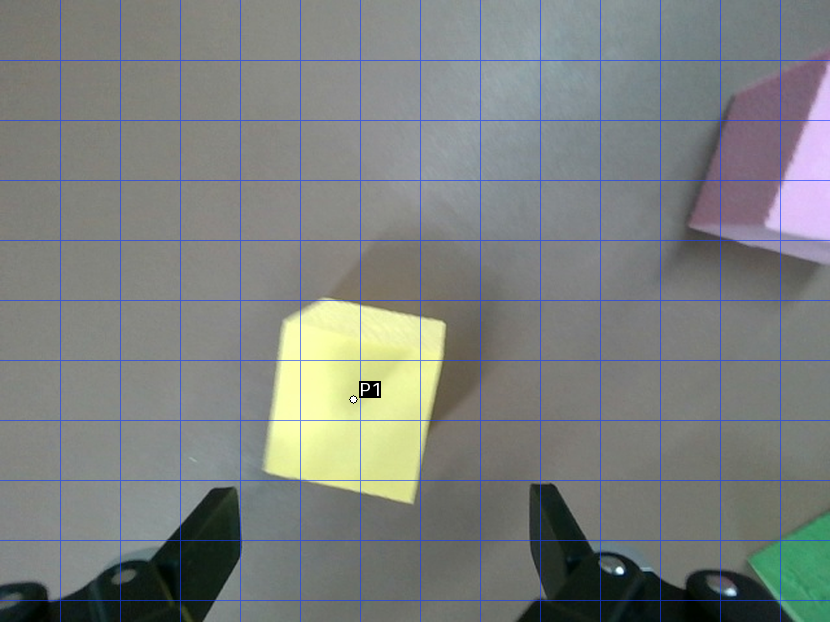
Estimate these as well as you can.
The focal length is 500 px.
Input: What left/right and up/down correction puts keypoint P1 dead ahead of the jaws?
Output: Approximately 1.4 centimeters to the left and 2.3 centimeters up.
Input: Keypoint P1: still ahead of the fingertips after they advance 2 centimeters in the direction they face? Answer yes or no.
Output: Yes.
